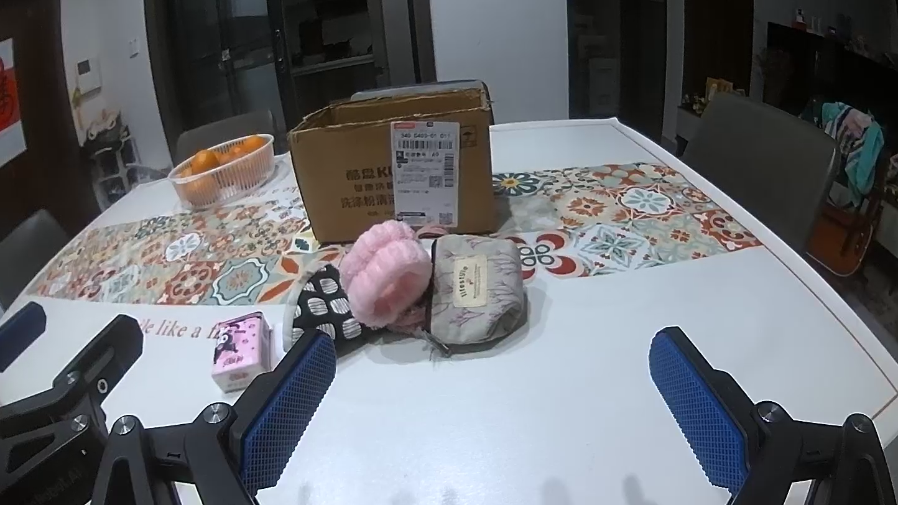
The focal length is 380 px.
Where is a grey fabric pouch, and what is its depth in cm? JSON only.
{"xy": [479, 293], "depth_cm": 31.1}
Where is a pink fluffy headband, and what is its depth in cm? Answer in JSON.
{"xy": [390, 278], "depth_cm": 27.9}
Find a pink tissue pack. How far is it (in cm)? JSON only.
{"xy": [239, 346], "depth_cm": 26.7}
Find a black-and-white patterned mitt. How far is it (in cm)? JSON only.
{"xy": [323, 303], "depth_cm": 29.7}
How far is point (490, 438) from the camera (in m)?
0.23
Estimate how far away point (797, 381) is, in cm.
22.5
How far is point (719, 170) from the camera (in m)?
0.60
